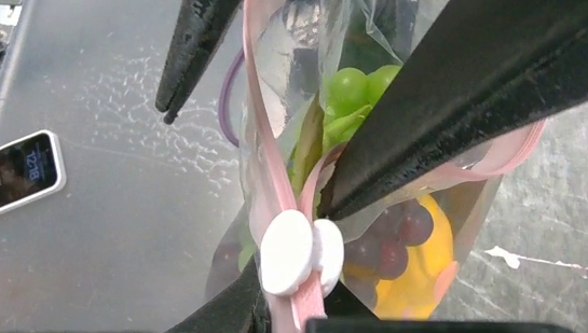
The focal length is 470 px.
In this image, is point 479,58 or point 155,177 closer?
point 479,58

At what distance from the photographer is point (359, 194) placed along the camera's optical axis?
10.2cm

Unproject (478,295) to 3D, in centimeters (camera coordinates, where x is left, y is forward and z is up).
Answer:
(-17.7, 43.4, -12.4)

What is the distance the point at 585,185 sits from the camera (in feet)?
1.43

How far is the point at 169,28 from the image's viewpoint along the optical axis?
0.58 meters

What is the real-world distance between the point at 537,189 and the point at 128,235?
432mm

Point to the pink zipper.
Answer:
(262, 153)

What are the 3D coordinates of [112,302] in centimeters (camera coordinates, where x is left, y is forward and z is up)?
(19.7, 50.8, -14.8)

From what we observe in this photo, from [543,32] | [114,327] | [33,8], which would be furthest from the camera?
[33,8]

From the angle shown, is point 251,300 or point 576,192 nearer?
point 251,300

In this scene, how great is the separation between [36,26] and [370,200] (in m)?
0.66

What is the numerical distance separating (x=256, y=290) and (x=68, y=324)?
1.638 feet

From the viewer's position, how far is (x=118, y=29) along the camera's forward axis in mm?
593

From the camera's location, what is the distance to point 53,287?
0.53 m

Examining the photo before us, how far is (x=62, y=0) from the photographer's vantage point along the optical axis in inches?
24.63

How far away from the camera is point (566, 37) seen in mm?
66

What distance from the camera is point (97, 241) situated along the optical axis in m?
0.53

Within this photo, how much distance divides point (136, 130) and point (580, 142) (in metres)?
0.48
